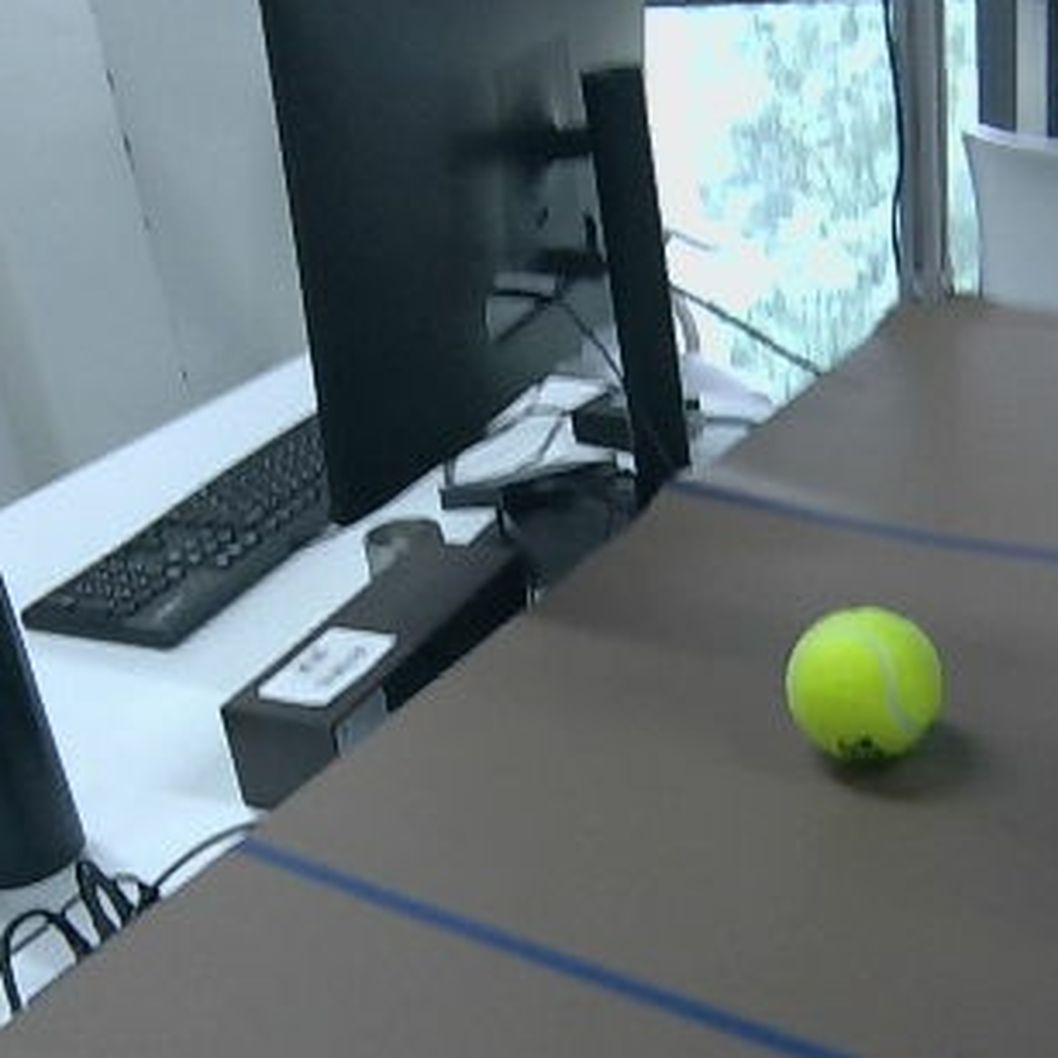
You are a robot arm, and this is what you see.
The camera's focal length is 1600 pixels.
To keep the monitor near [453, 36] from colliding with the tennis ball, which sideways direction in the image should it not be moved, left or right?
Right.

With zero at the image's left edge, would a horizontal ruler reading at the monitor exceed one at the tennis ball?
No.

